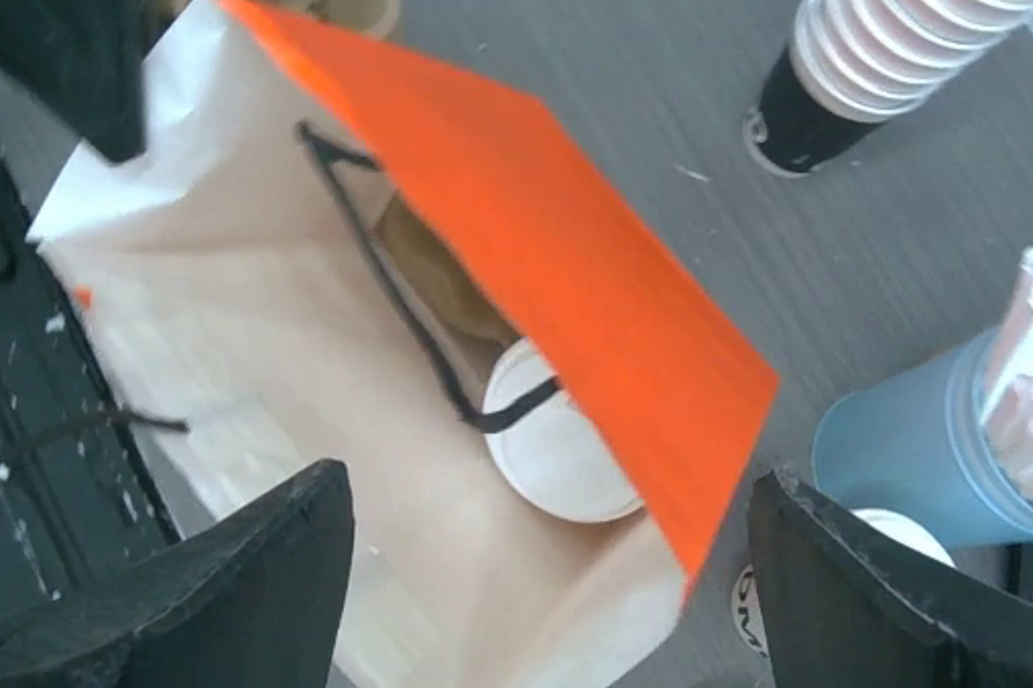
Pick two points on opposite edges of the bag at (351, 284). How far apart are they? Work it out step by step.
Real span ≈ 22.9 cm
Opposite edges: (152, 55), (661, 640)
Apparent span = √((661 - 152)² + (640 - 55)²) = 775 px
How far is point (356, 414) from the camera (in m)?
0.364
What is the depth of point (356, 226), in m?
0.448
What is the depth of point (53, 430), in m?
0.452
